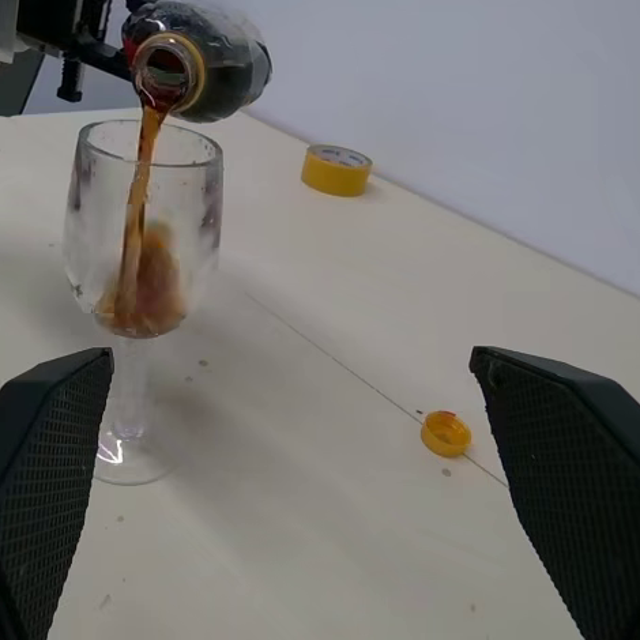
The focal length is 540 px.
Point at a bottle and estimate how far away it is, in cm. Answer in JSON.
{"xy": [200, 64], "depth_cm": 21.1}
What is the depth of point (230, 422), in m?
0.332
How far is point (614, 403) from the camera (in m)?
0.072
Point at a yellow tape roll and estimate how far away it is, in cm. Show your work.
Pixel: (337, 170)
Opposite edges: (304, 162), (367, 178)
Size in pixels = √((367 - 304)² + (178 - 162)²) = 65 px
Real size ≈ 8.3 cm
Distance from the camera = focal length × real size / size in pixels = 540 × 8.3 / 65 = 69.0 cm
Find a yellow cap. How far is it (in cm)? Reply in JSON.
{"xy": [445, 435], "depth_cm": 34.8}
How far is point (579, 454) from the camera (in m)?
0.072
